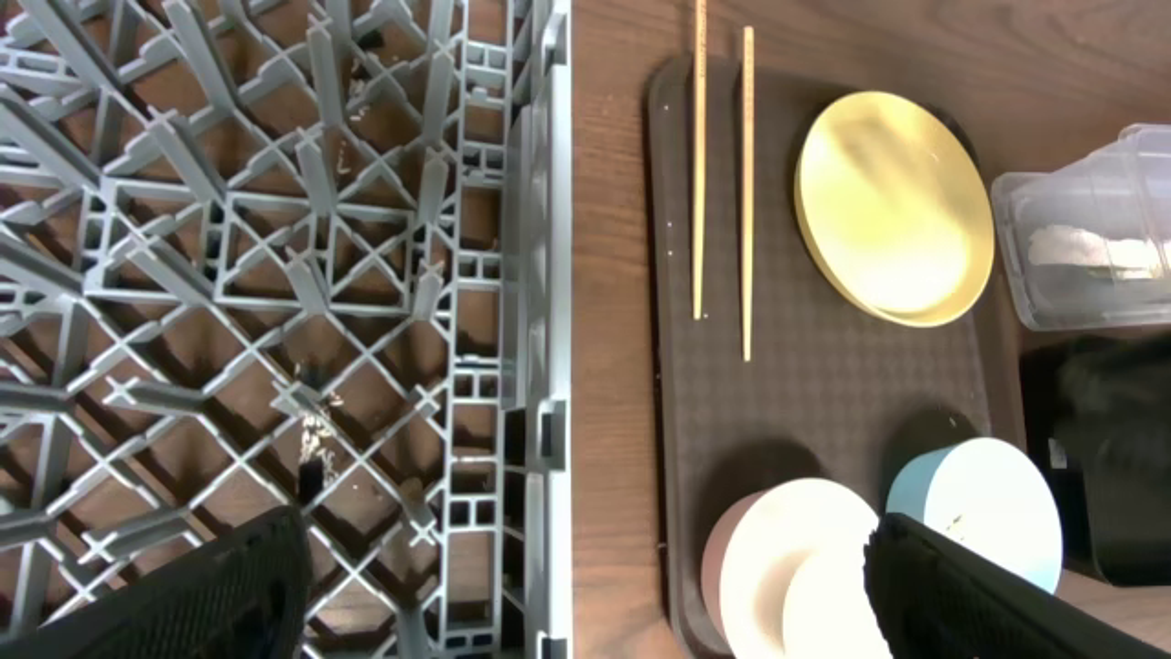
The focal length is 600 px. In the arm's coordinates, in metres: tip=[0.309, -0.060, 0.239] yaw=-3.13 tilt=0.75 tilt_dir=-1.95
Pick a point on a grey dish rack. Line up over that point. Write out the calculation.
Grey dish rack: pixel (266, 213)
Where the gripper would land: (437, 488)
Error right in the picture ≈ -0.098 m
Error up in the picture ≈ 0.140 m
Picture right, in the arm's axes = (cos(yaw), sin(yaw)) = (cos(-3.13), sin(-3.13)) = (-1.000, -0.012)
Picture up, in the arm's axes = (-sin(yaw), cos(yaw)) = (0.012, -1.000)
Move = error right × picture right + error up × picture up = -0.098 × (-1.000, -0.012) + 0.140 × (0.012, -1.000) = (0.100, -0.139) m
New position = tip + move = (0.309, -0.060) + (0.100, -0.139) = (0.409, -0.199) m
Distance to move = √(0.100² + (-0.139)²) = 0.171 m
Lined up to begin with (within 0.02 m)? 0.171 ≥ 0.02, so no
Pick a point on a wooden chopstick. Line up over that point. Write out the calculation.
Wooden chopstick: pixel (751, 37)
Where the gripper would land: (437, 488)
Error right in the picture ≈ 0.199 m
Error up in the picture ≈ 0.319 m
Picture right, in the arm's axes = (cos(yaw), sin(yaw)) = (cos(-3.13), sin(-3.13)) = (-1.000, -0.012)
Picture up, in the arm's axes = (-sin(yaw), cos(yaw)) = (0.012, -1.000)
Move = error right × picture right + error up × picture up = 0.199 × (-1.000, -0.012) + 0.319 × (0.012, -1.000) = (-0.195, -0.321) m
New position = tip + move = (0.309, -0.060) + (-0.195, -0.321) = (0.114, -0.381) m
Distance to move = √((-0.195)² + (-0.321)²) = 0.376 m
Lined up to begin with (within 0.02 m)? 0.376 ≥ 0.02, so no
